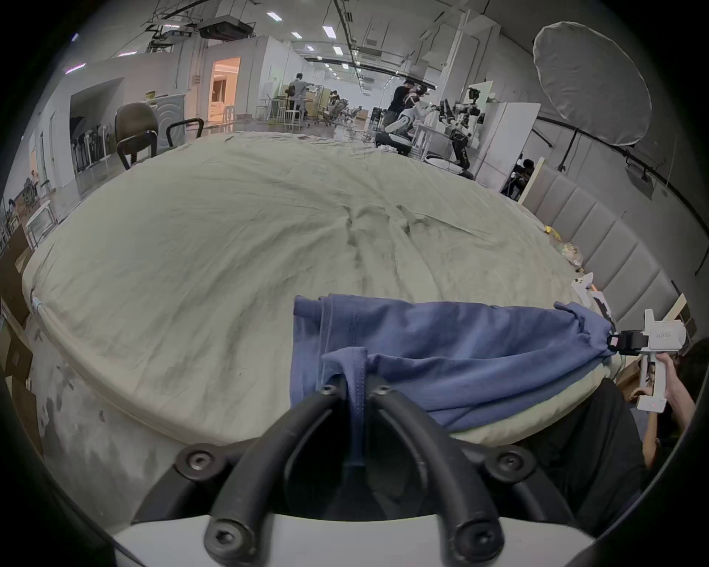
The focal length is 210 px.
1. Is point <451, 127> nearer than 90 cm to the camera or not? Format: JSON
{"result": false}
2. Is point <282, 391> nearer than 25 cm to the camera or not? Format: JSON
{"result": true}
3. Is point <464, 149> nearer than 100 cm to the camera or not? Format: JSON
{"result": false}
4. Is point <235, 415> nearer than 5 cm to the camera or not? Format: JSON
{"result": false}
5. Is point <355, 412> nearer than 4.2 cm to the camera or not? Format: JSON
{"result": false}
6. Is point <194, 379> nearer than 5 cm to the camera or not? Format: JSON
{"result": false}
